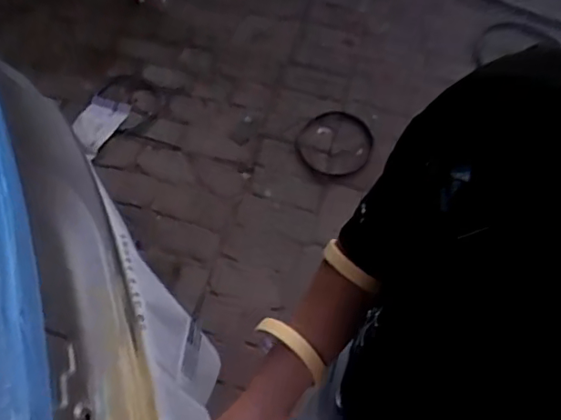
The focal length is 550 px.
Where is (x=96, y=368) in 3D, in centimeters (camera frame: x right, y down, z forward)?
(-21.7, 18.7, 65.6)

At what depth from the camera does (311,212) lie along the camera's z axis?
1782 mm

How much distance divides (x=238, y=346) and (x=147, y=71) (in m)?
1.072

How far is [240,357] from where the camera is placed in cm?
154.0

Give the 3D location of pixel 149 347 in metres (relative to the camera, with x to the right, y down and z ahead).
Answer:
(-0.202, 0.213, 0.858)

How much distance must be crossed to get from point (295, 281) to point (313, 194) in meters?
0.327

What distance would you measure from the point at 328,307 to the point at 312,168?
137.0cm

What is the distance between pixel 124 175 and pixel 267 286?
57.3cm

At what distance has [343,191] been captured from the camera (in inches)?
72.53

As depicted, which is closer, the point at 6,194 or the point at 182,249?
the point at 6,194

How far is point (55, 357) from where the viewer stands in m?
0.619

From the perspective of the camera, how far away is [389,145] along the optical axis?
1990 mm

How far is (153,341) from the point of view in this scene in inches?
35.05

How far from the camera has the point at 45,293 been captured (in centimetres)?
64.5

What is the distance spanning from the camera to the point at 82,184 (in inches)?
32.12

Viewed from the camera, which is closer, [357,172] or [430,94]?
[357,172]

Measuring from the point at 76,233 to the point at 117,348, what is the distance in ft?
0.523

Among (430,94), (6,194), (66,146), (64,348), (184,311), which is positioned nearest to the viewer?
(6,194)

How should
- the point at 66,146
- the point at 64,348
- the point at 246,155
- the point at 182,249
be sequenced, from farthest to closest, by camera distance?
the point at 246,155 → the point at 182,249 → the point at 66,146 → the point at 64,348

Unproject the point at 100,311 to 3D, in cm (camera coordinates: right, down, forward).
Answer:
(-22.5, 12.7, 69.7)

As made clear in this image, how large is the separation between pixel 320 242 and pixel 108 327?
1070 mm

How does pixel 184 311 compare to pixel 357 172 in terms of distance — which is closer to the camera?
pixel 184 311

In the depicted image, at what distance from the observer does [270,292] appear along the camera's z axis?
1.640 meters
